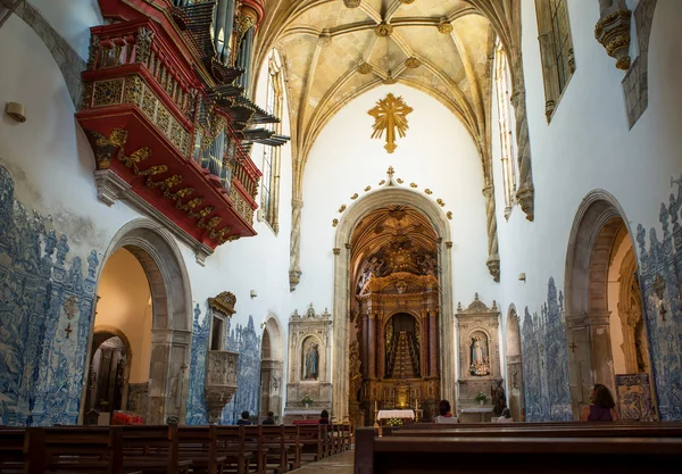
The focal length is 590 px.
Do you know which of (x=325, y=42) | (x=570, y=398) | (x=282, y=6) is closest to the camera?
(x=570, y=398)

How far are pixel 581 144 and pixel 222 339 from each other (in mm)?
8341

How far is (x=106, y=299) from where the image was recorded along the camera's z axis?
13.9m

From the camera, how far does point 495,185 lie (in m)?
19.0

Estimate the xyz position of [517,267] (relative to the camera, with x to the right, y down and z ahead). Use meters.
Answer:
(4.56, 0.79, 15.14)

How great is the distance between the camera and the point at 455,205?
20.0 meters

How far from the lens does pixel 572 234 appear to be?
9.79 m

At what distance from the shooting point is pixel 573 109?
984cm

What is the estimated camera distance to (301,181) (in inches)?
827

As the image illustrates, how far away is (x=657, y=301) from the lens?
659cm

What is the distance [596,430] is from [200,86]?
9239mm

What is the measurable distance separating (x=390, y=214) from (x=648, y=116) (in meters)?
21.3

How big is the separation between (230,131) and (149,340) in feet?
18.2

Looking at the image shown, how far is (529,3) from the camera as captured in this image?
13.4 m

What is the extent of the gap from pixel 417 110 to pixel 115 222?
14447mm

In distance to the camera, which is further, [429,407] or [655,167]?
[429,407]

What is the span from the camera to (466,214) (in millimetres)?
19797

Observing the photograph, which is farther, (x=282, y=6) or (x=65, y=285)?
(x=282, y=6)

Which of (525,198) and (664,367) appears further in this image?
(525,198)

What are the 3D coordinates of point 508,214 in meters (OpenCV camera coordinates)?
(4.66, -0.63, 16.31)

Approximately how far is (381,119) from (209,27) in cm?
1152

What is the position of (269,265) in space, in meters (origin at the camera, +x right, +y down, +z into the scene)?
(-2.12, 0.85, 17.48)

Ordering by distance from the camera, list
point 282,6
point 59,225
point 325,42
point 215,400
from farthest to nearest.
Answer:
1. point 325,42
2. point 282,6
3. point 215,400
4. point 59,225
